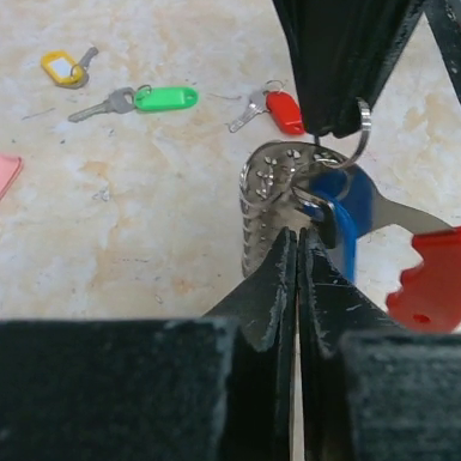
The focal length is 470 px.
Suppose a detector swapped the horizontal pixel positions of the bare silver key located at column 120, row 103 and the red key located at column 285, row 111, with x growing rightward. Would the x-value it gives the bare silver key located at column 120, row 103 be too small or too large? Too large
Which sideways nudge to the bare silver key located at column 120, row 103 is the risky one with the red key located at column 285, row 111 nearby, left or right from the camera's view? Right
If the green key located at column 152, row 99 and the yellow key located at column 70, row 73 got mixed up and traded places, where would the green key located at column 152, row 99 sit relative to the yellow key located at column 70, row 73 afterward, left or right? Left
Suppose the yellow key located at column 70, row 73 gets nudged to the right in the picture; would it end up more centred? Yes
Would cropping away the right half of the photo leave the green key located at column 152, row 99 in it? Yes
